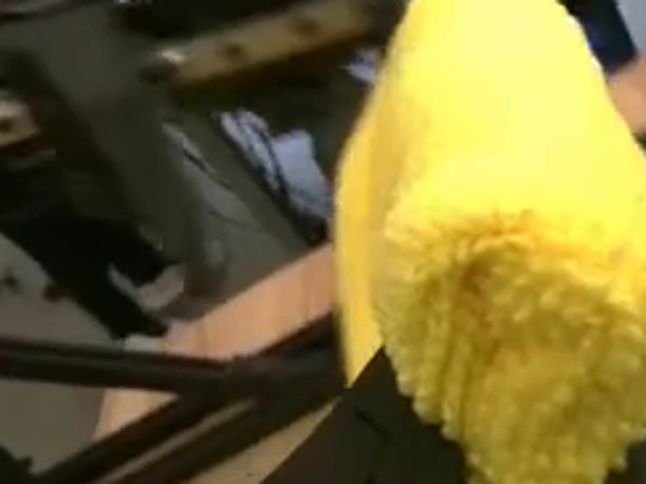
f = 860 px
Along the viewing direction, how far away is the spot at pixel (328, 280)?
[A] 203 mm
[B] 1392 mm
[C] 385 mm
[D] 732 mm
[D]

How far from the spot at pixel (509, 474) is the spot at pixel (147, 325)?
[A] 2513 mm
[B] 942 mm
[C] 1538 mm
[A]

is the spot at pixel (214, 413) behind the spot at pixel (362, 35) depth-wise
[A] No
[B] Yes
[B]

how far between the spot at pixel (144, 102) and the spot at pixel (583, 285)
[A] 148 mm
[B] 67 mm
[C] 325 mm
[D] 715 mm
[A]

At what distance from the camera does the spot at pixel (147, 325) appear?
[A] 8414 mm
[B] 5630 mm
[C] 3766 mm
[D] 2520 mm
[D]

